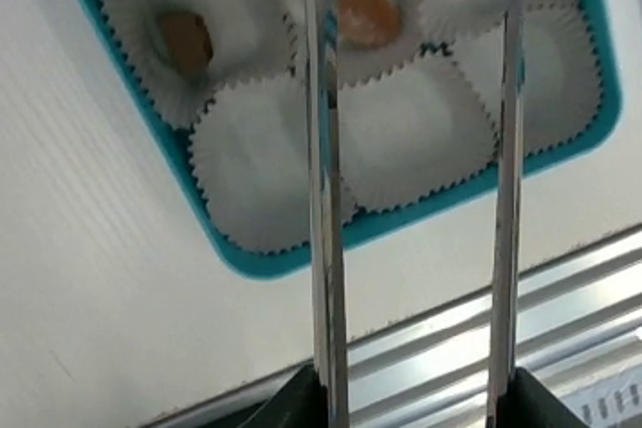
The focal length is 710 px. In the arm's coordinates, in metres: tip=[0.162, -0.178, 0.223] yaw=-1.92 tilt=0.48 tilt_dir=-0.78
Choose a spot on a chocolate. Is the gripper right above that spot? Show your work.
Chocolate: pixel (184, 35)
Where the gripper would land: (325, 159)
Offset right in the image ≈ -0.054 m
Offset up in the image ≈ 0.053 m
Image right, in the arm's axes = (cos(yaw), sin(yaw)) = (cos(-1.92), sin(-1.92)) = (-0.342, -0.940)
Image up, in the arm's axes = (-sin(yaw), cos(yaw)) = (0.940, -0.342)
Move = offset right × image right + offset up × image up = -0.054 × (-0.342, -0.940) + 0.053 × (0.940, -0.342) = (0.068, 0.033) m
New position = tip + move = (0.162, -0.178) + (0.068, 0.033) = (0.230, -0.145) m
Distance to move = √(0.068² + 0.033²) = 0.076 m
Lined up (within 0.02 m)? 0.076 ≥ 0.02, so no
